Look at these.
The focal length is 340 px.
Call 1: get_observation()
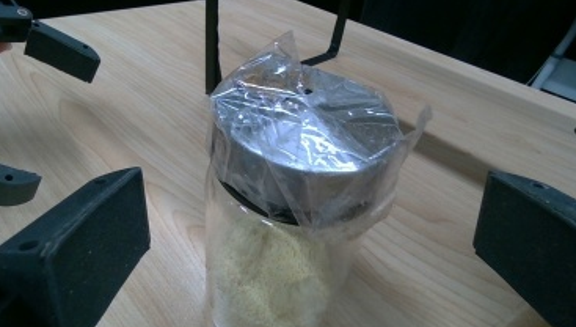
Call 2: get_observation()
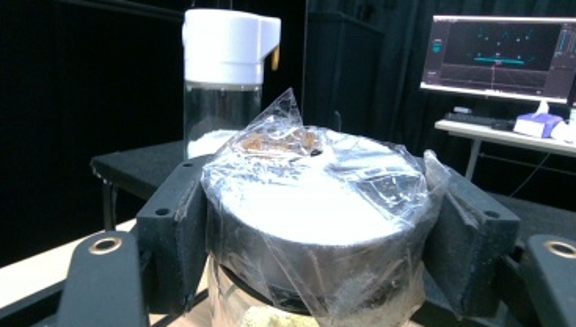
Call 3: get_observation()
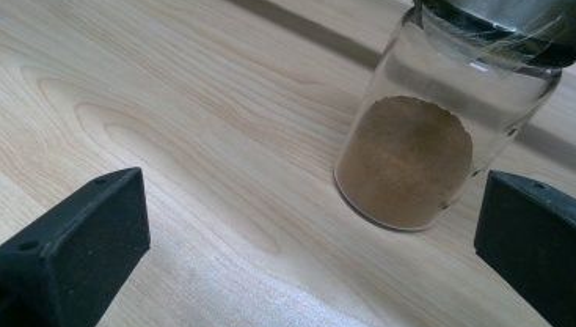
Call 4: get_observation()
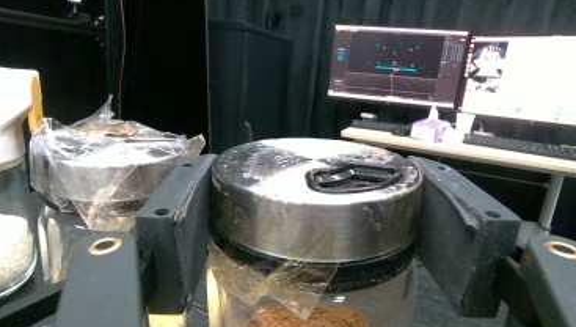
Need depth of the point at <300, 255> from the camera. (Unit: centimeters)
6.5 centimeters.

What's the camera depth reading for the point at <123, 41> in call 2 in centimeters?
118.3 centimeters.

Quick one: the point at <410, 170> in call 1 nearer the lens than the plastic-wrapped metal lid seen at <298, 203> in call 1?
No.

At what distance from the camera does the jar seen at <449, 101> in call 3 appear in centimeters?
11.5 centimeters.

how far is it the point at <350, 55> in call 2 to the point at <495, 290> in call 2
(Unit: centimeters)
167.6 centimeters.

